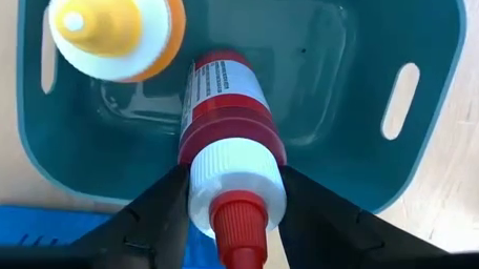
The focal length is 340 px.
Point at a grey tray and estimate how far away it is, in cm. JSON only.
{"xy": [407, 23], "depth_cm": 14.0}
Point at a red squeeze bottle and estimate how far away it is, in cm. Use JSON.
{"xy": [222, 112], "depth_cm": 10.6}
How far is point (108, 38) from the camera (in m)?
0.068
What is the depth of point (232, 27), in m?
0.171
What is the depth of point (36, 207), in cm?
19.4
